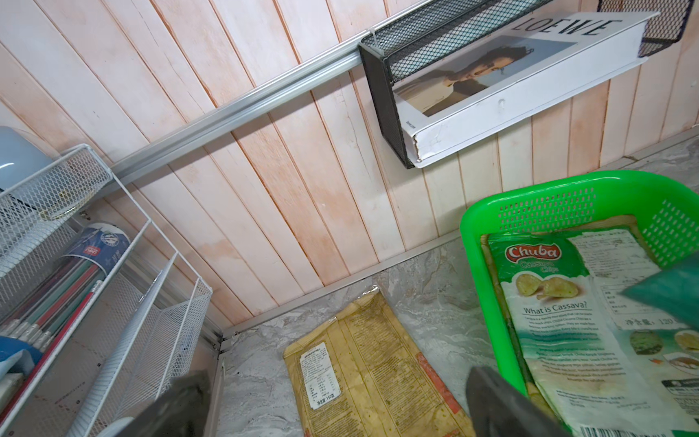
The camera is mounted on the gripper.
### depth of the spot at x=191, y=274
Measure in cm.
53.8

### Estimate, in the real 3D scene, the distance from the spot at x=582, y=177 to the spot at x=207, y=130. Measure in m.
0.550

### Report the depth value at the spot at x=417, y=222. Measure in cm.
56.9

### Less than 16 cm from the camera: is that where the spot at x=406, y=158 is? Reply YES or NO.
NO

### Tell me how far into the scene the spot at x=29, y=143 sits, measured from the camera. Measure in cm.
33.8

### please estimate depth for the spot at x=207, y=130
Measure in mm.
384

